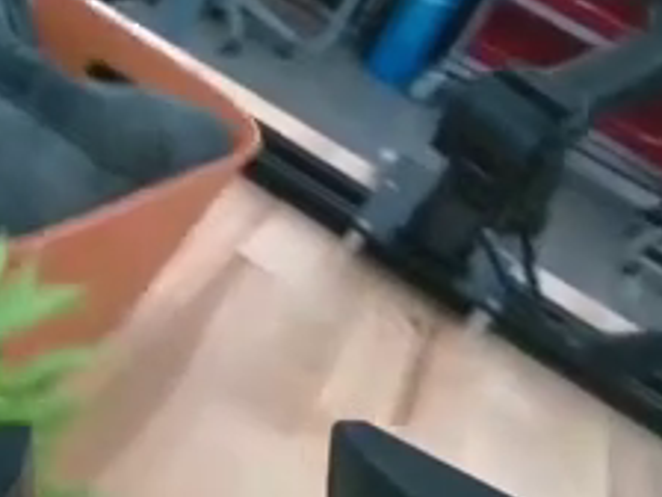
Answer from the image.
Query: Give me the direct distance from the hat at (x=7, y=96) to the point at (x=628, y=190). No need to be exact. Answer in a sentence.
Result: It comes to 160 inches.
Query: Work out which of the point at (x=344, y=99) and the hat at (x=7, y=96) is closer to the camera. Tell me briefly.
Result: Should be the hat at (x=7, y=96).
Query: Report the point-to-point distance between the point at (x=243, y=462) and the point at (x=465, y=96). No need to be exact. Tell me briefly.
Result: 14 inches
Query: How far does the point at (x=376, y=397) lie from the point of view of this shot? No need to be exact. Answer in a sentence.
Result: It's roughly 24 inches from the lens.
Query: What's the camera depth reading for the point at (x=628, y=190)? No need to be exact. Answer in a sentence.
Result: I'd estimate 168 inches.
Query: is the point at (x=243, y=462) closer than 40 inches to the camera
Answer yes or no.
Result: Yes.
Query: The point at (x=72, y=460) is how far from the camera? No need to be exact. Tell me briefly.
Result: 16 inches from the camera.
